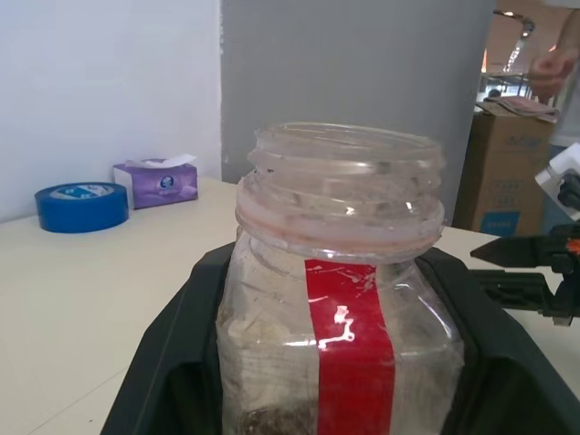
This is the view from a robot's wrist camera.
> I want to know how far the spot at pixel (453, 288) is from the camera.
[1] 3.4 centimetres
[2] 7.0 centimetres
2
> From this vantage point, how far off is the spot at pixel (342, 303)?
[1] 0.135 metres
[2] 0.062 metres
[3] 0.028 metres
2
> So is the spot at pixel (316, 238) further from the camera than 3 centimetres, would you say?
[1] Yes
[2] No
1
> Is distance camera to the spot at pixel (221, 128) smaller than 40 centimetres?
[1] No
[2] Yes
1
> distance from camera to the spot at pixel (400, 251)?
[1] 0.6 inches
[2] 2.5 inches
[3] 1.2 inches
2
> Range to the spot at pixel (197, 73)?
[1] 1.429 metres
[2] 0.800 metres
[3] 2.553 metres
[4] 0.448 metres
2
